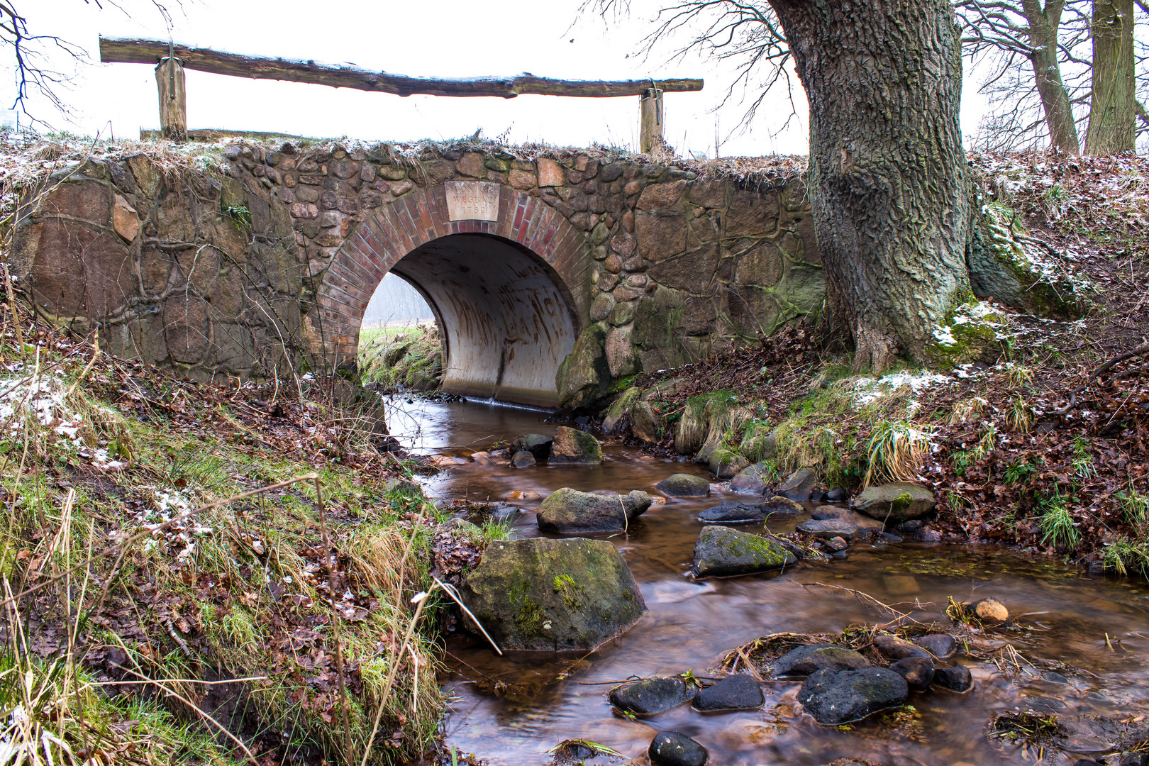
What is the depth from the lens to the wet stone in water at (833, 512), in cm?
450.4
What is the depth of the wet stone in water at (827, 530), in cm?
426.6
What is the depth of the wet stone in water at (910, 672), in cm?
254.7
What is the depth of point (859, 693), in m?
2.445
